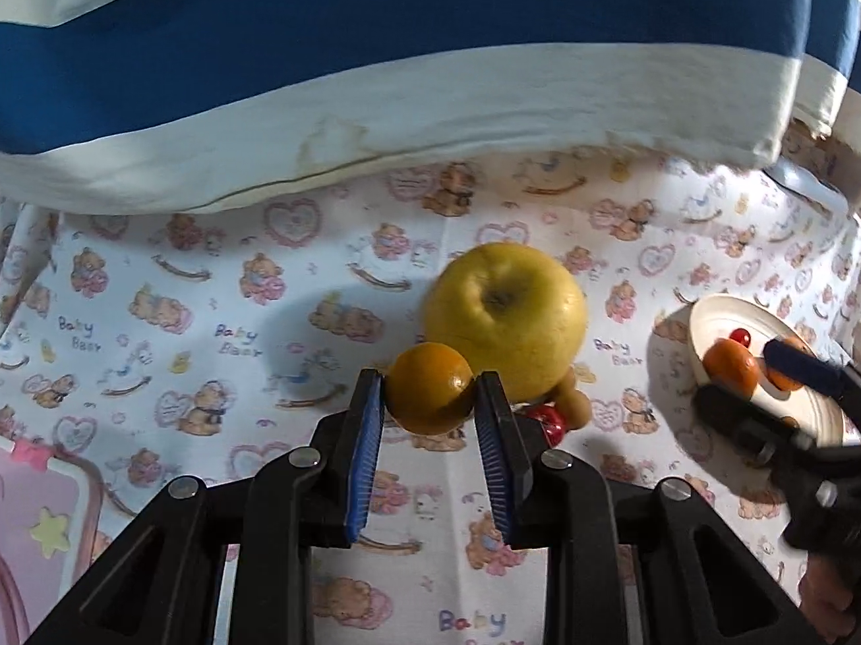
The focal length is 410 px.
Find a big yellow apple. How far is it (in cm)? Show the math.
Position in the image: (505, 305)
Opposite edges: (446, 268), (573, 359)
Apparent size = √((573 - 446)² + (359 - 268)²) = 156 px
Real size ≈ 7.8 cm
Depth = focal length · real size / apparent size = 410 · 7.8 / 156 = 20.5 cm
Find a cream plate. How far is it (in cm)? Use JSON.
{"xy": [714, 314], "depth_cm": 29.8}
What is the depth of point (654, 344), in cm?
28.1
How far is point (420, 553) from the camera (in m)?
0.152
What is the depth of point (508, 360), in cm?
17.9
